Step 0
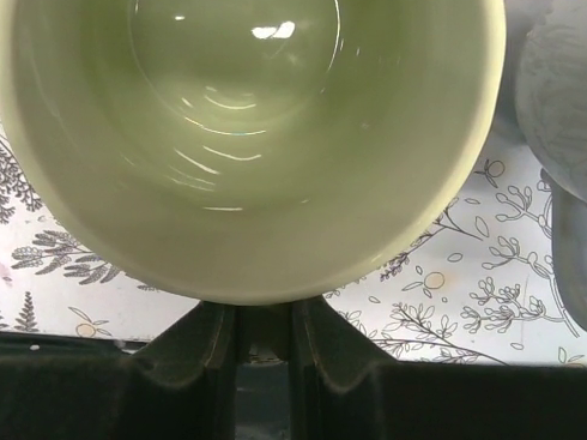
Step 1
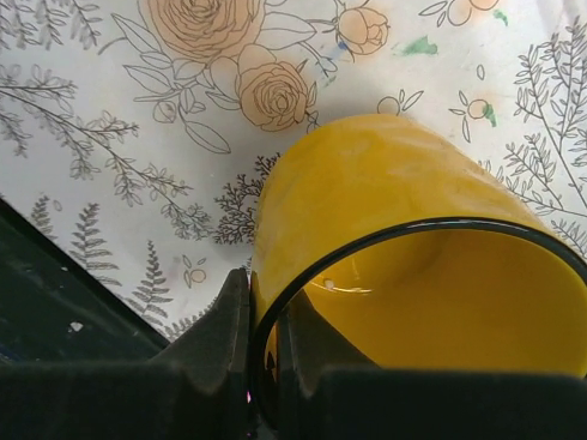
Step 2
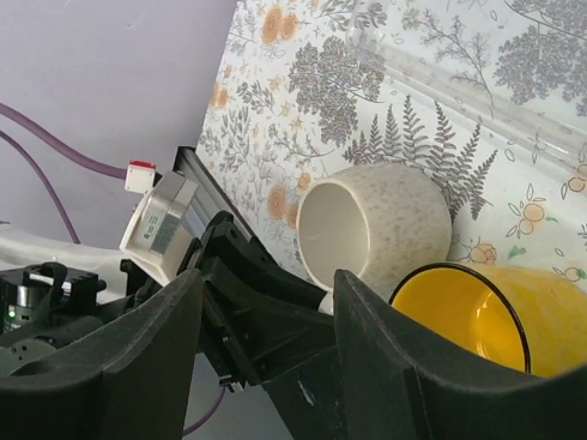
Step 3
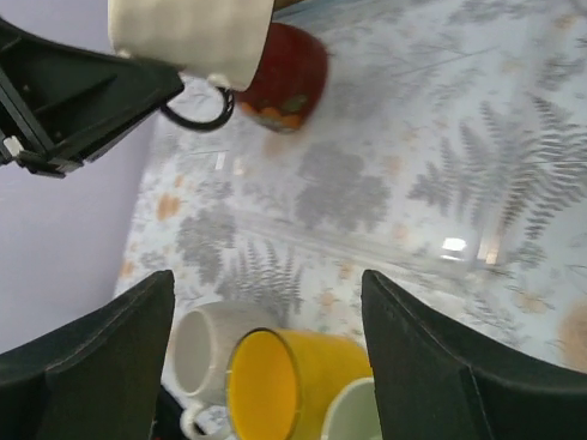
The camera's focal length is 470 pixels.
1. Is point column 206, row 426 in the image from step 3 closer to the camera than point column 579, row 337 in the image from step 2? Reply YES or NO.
NO
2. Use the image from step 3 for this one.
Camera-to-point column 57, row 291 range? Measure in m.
0.813 m
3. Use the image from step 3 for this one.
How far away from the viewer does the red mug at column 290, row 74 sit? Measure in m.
0.454 m
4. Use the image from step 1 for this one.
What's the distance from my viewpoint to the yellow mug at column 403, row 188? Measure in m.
0.114 m
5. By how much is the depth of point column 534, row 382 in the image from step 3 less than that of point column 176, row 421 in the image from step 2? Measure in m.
0.045 m
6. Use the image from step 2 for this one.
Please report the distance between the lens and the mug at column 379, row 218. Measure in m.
0.296 m
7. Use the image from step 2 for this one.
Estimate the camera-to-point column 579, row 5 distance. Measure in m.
0.281 m
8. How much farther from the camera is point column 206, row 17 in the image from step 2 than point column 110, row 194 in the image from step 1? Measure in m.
0.499 m
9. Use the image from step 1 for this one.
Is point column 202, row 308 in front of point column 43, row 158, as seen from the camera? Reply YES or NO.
NO
